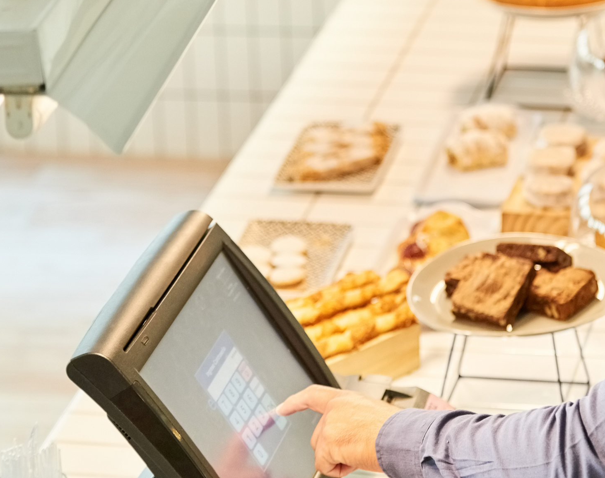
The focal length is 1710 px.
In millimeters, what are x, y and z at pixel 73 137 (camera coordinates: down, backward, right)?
(-356, -6020, -798)

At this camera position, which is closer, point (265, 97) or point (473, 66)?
point (473, 66)

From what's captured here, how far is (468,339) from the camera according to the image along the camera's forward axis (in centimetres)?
288

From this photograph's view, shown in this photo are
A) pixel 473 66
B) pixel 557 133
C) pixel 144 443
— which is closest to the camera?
pixel 144 443

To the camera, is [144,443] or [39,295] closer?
[144,443]

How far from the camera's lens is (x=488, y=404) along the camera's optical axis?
8.52ft

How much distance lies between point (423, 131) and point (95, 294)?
4.85 ft

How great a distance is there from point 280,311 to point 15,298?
305 centimetres

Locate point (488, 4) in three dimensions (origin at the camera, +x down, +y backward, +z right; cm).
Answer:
(-60, -437, 48)

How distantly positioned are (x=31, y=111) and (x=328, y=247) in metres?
1.89

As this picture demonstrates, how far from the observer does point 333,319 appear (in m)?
2.81

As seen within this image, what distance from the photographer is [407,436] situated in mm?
1779

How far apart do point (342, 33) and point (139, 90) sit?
305cm

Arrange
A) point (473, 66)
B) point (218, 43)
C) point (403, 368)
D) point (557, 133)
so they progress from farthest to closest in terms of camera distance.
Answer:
point (218, 43), point (473, 66), point (557, 133), point (403, 368)

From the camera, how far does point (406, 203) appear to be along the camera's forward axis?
347 cm

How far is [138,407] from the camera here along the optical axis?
169cm

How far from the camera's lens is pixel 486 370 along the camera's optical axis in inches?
109

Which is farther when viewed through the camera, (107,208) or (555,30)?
(107,208)

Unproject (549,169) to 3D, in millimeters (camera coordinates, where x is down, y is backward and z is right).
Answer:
(-138, -3374, 491)

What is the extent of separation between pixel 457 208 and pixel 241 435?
157 cm

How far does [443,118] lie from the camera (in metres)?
3.90

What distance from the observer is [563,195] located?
3.21 meters

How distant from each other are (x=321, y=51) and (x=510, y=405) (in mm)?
1935
